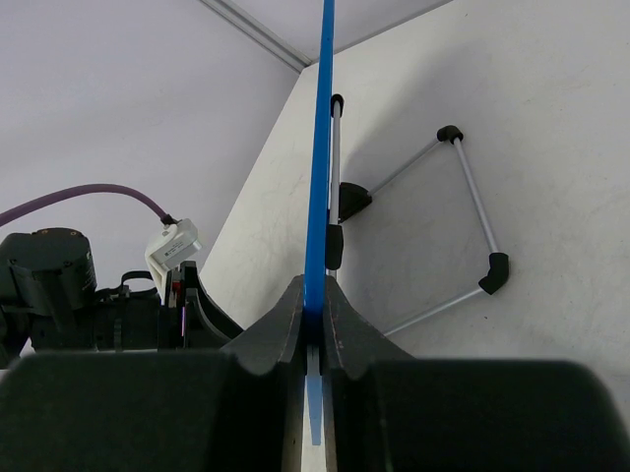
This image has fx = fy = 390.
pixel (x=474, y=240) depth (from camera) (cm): 26
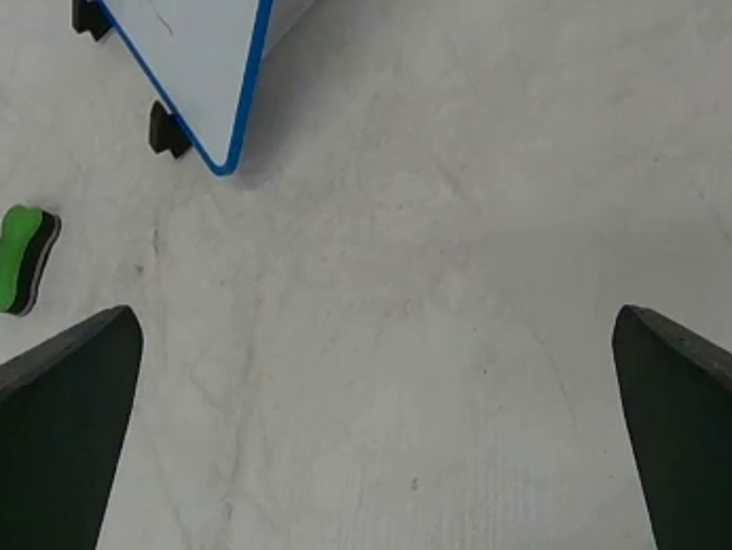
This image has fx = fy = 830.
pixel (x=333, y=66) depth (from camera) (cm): 48
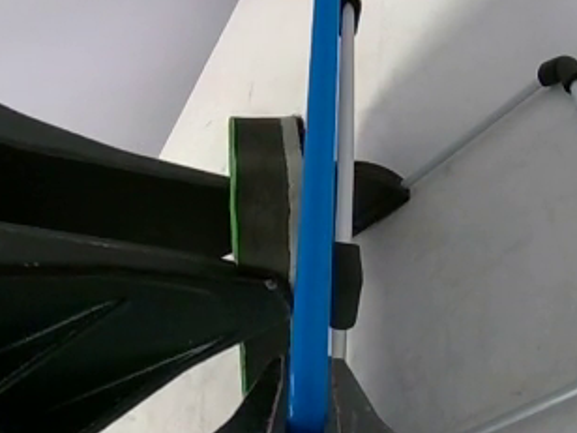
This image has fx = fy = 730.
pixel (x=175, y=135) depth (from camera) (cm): 78
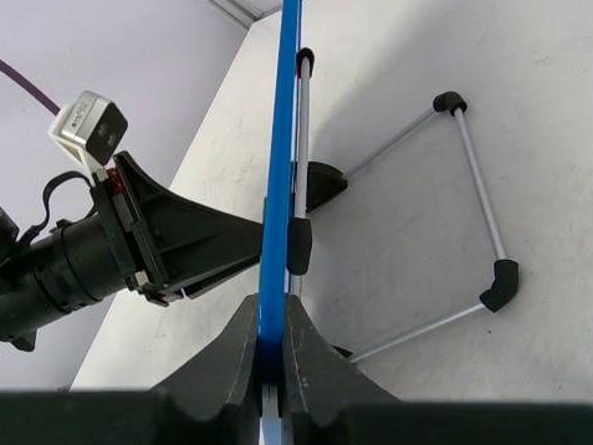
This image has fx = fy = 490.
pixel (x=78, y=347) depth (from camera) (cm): 80
